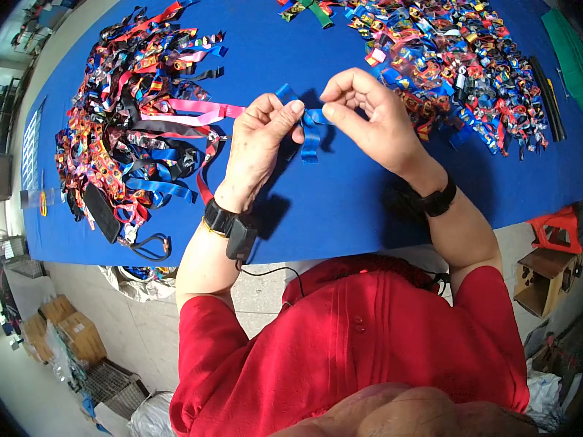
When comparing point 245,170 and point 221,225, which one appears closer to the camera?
point 245,170

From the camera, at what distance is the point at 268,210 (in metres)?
0.350

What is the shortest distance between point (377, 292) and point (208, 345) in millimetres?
230

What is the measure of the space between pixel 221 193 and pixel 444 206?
28.4cm

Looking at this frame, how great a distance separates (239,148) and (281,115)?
0.207 feet

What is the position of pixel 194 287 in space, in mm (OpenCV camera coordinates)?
(-151, 109, 317)

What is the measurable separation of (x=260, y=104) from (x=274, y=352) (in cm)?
29.5

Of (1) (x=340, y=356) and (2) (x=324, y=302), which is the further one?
(2) (x=324, y=302)

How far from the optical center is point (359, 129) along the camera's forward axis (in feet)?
0.652

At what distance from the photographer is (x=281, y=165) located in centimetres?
33.8

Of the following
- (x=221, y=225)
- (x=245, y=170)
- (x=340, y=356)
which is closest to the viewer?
(x=340, y=356)

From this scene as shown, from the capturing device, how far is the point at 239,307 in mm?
1247

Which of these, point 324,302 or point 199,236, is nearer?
point 324,302

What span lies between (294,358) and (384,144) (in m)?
0.239

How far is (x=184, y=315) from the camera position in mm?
301

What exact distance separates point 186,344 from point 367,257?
0.364 metres

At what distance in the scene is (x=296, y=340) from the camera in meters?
0.227

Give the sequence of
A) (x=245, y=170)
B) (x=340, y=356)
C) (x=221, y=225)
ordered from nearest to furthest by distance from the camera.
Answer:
(x=340, y=356)
(x=245, y=170)
(x=221, y=225)

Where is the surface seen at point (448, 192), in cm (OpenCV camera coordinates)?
(19.2, -3.1, 22.4)

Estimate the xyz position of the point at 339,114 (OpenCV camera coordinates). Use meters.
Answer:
(0.049, -0.108, 0.210)

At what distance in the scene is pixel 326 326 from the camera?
237 millimetres

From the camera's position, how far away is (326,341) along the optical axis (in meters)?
0.220

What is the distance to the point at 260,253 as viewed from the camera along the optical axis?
0.365m
